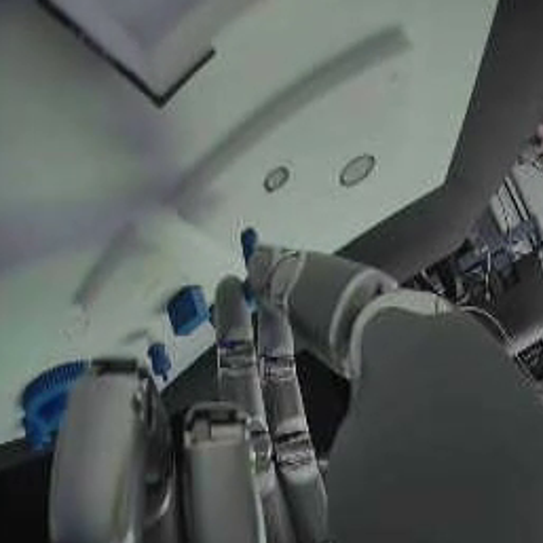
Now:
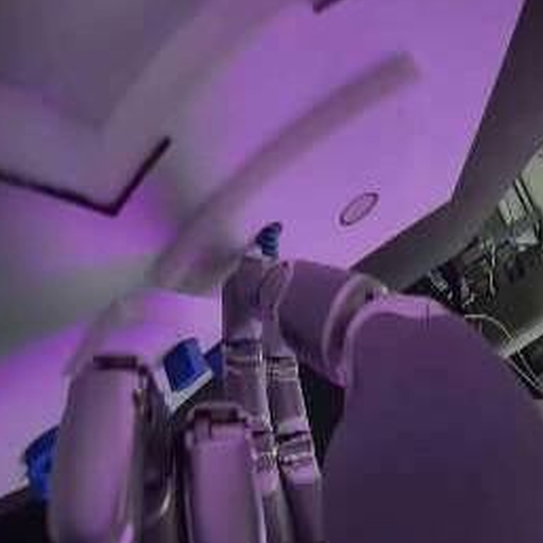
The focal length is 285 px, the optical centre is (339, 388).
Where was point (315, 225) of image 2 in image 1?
[318, 179]
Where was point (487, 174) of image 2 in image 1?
[478, 162]
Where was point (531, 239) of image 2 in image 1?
[527, 248]
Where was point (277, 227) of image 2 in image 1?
[284, 172]
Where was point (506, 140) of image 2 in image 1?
[495, 127]
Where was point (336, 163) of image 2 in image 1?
[339, 119]
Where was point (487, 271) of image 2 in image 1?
[482, 278]
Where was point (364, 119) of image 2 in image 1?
[363, 80]
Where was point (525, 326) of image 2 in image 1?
[518, 334]
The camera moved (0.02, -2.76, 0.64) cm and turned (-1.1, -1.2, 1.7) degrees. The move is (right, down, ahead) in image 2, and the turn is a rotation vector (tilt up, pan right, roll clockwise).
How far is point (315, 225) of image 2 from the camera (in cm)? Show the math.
Match in image 1: (318, 179)
Lens distortion: too large to triangulate
Depth: about 12.8 cm
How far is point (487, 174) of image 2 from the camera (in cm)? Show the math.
Match in image 1: (478, 162)
Lens distortion: too large to triangulate
Depth: about 20.6 cm
